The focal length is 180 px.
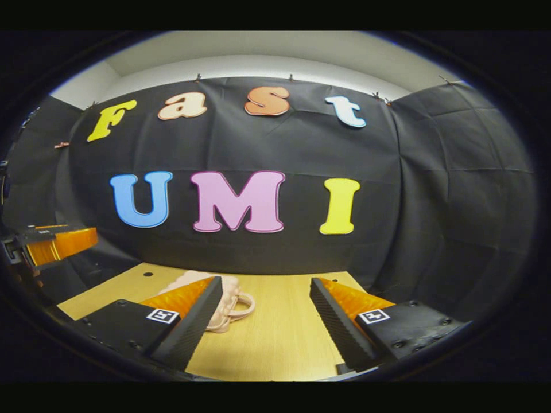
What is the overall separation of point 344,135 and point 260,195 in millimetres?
471

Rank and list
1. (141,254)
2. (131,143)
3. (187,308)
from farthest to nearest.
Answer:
(141,254) → (131,143) → (187,308)

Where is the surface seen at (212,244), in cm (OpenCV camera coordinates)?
(-26.5, 17.9, 68.1)

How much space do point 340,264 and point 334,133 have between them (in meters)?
0.68

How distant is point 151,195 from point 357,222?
36.30 inches

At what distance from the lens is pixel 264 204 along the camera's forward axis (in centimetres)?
66.2

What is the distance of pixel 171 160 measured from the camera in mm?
603

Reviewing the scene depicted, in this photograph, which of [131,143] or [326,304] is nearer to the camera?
[326,304]

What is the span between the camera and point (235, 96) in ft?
1.90

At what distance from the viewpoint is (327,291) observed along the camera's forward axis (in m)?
0.11

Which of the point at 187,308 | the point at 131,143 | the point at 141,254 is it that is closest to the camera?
the point at 187,308

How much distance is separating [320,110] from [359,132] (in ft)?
0.69

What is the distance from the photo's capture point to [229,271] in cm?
71.4

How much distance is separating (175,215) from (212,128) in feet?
1.44

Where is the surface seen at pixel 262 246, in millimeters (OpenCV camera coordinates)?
(-54, 185, 699)

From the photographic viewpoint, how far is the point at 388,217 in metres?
0.74

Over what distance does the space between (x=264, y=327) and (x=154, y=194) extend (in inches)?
28.80

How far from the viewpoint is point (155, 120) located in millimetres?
512

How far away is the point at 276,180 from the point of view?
2.128ft

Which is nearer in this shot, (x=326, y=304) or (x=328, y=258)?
(x=326, y=304)

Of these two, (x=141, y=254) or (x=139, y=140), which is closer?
(x=139, y=140)

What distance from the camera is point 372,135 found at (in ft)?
2.15

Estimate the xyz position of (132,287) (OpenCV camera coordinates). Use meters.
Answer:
(-0.634, 0.394, 0.472)
